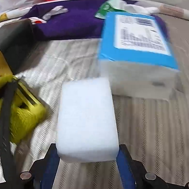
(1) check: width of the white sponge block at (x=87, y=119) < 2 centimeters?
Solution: Nope.
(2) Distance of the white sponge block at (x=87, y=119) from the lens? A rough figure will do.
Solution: Roughly 12 centimeters.
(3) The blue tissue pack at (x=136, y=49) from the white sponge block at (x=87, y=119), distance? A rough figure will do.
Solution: It comes to 10 centimeters.
